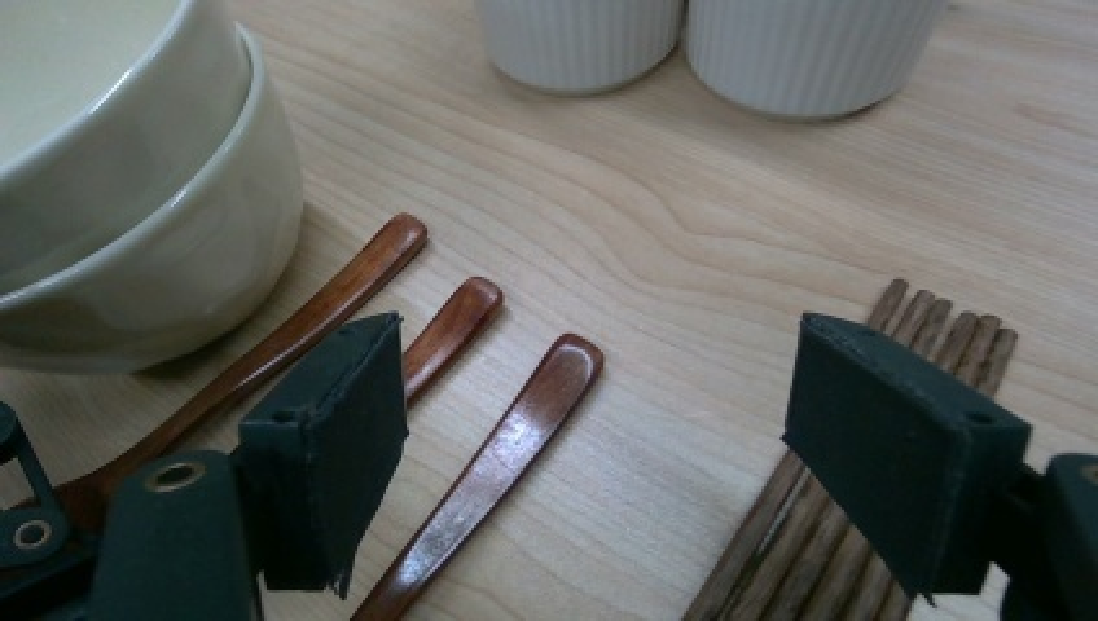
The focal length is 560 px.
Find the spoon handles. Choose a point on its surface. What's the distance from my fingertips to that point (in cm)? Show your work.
Where the fingertips would meet: at (591, 353), depth ≈ 11.2 cm
Spoon handles: at (519, 428), depth ≈ 15.1 cm
Ahead = object depth - fingertip depth = 15.1 - 11.2 = 3.9 cm
Right of the fingertips ≈ -1.6 cm
Down from the fingertips ≈ 2.3 cm
Total distance = √(ahead² + right² + down²) = √(3.9² + (-1.6)² + 2.3²) = 4.8 cm
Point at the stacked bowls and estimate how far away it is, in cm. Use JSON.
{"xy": [130, 195], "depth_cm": 11.9}
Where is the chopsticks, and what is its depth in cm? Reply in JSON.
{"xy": [954, 335], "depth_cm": 15.0}
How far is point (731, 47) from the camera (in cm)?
19.1
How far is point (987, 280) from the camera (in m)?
0.162
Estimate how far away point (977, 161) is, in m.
0.185
